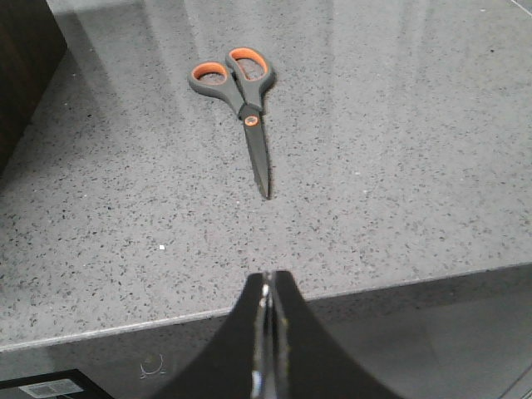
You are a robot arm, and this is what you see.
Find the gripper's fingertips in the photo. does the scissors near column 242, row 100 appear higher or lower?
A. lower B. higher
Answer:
B
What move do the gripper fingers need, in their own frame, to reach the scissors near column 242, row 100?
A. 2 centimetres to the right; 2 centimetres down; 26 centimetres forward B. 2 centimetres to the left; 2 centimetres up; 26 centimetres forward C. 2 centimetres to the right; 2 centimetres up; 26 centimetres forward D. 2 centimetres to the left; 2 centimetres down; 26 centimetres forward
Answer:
B
